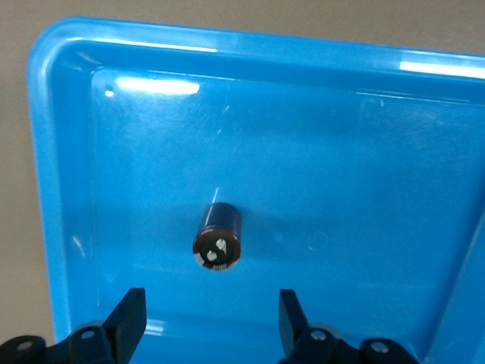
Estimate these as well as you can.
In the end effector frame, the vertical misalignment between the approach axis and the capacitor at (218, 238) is 3.4 centimetres up.
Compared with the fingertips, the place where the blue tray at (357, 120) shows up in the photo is higher.
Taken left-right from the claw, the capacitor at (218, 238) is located 0.3 centimetres right.
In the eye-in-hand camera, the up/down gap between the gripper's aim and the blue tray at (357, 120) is 10.8 centimetres up.
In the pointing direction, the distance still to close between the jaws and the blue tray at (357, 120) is 5.2 centimetres.
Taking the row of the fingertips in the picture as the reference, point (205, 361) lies below it.
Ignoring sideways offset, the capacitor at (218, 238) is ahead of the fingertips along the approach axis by 2.7 centimetres.
